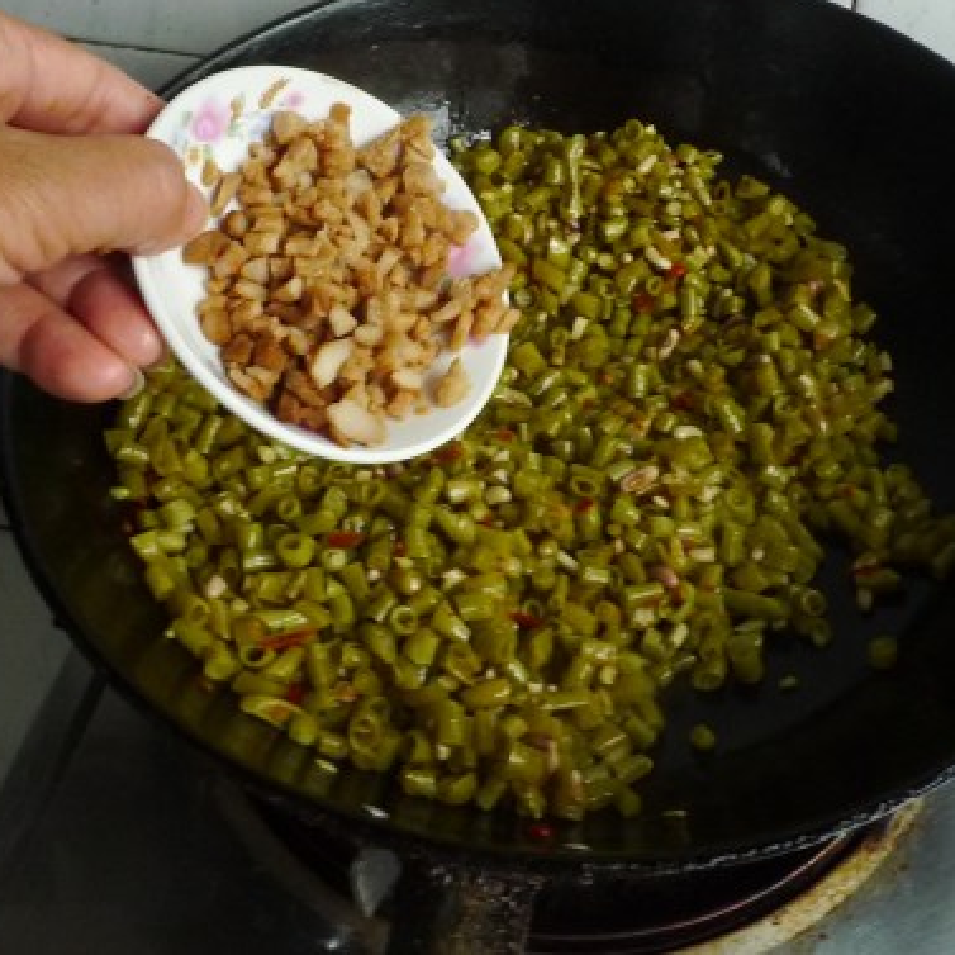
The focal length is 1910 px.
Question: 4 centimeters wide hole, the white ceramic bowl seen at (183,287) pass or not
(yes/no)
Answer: no

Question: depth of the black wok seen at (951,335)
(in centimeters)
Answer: 49.6

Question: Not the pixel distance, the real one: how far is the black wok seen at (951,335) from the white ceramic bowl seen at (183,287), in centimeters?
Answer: 19.8

